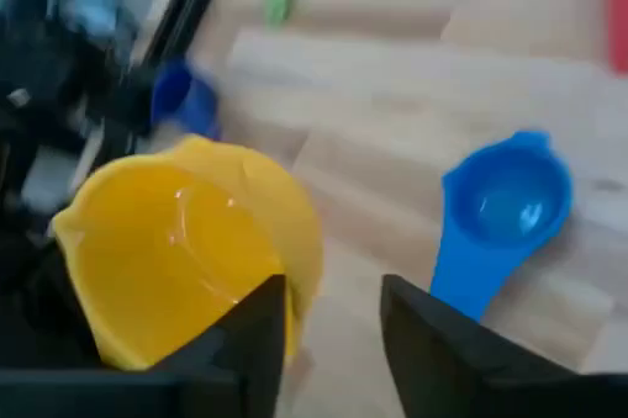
deeper of the yellow cup @ column 186, row 222 and the light blue cup @ column 507, row 189 ... The light blue cup.
the light blue cup @ column 507, row 189 length estimate ... 9.9 centimeters.
width across the light blue cup @ column 507, row 189 ... 6.8 centimeters.
